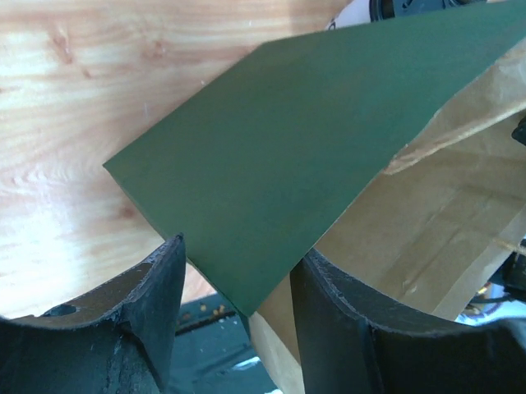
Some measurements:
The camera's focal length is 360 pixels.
Measure the gap from the fingertips to the paper bag near [409, 240]. Round it. 13 centimeters
